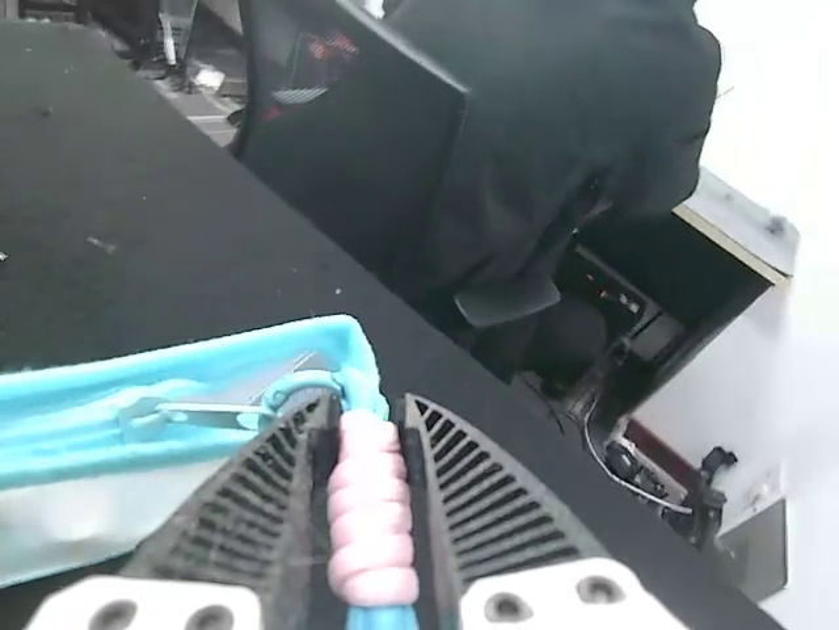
Operator: Not the length, the width: how wide is the beads? A rough figure will do.
Robot: ~15mm.
Operator: How much length does the beads have? A rough figure will do.
Robot: ~38mm.
Operator: How far does the camera sit from the dark chair? A rough figure will do.
Robot: ~671mm.
Operator: What's the z-distance of the beads from the camera? A rough figure will do.
Robot: ~113mm.
